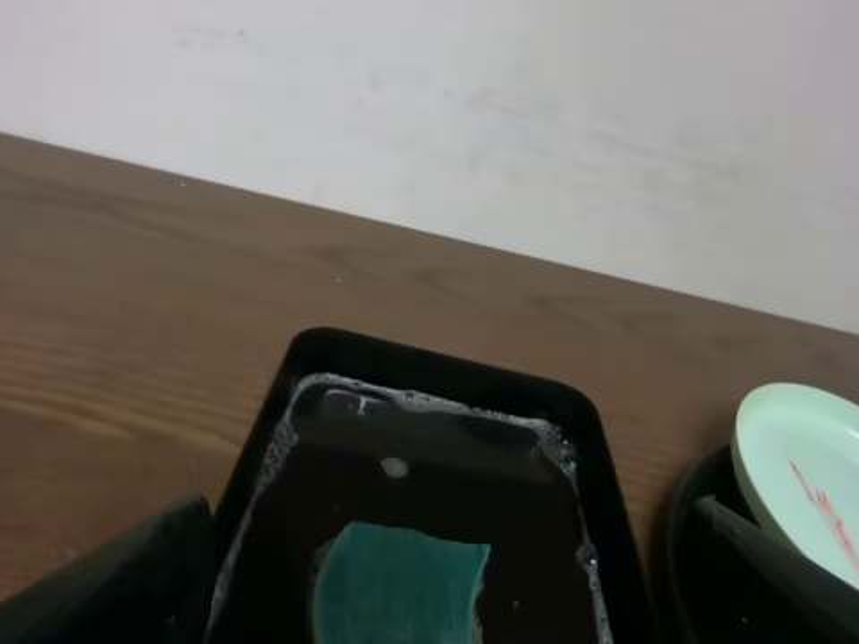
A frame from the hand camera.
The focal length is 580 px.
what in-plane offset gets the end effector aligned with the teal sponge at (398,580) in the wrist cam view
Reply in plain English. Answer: For the TCP to aim directly at the teal sponge at (398,580), the required in-plane correction is 2.1 centimetres to the left and 14.2 centimetres down.
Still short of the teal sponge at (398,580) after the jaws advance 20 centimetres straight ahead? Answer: nope
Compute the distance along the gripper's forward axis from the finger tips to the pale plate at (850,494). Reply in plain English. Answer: Counting only the direction the gripper points, the pale plate at (850,494) is ahead of the jaw tips by 22.4 centimetres.
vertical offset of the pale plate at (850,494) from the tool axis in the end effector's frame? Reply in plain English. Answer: The gripper's vertical error to the pale plate at (850,494), expressed in its own frame, is 19.8 centimetres down.
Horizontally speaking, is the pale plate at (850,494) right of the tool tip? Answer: yep
